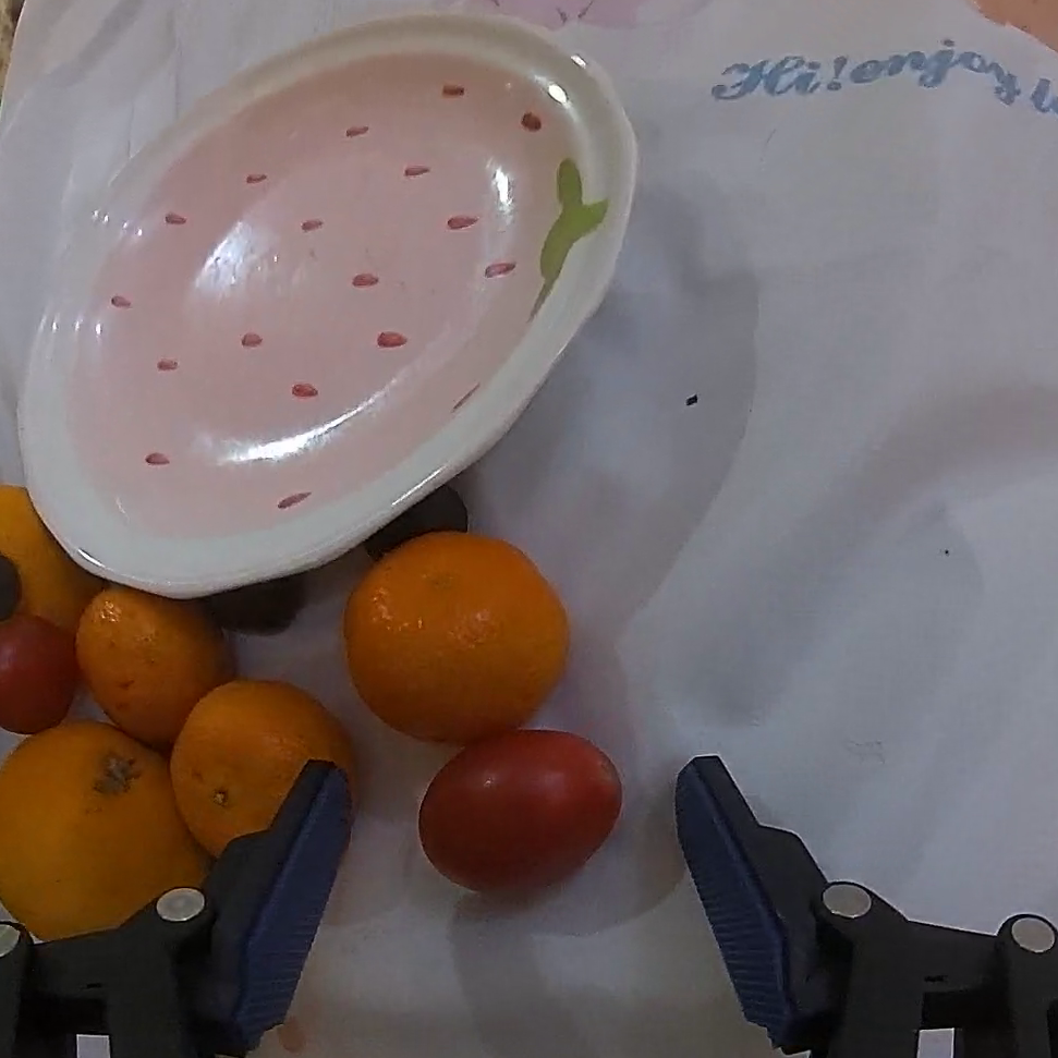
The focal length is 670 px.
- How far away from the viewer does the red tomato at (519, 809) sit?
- The scene depth at the red tomato at (519, 809) is 111 mm.
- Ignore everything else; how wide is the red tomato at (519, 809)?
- The real-world width of the red tomato at (519, 809) is close to 36 mm.
